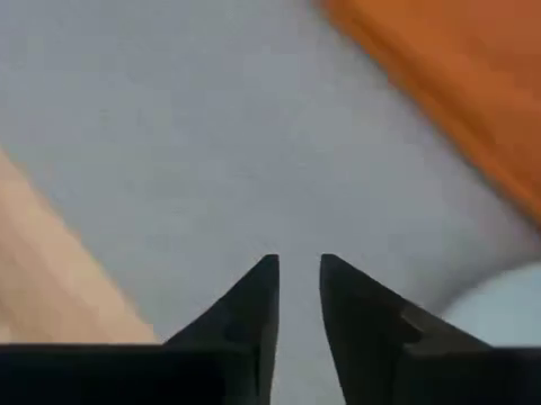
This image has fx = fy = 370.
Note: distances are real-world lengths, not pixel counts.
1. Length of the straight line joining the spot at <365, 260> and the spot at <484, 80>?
0.126 meters
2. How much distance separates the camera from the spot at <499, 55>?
0.213 meters
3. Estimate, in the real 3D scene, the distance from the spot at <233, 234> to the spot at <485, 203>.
0.153 meters
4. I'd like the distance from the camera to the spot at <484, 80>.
0.215 meters
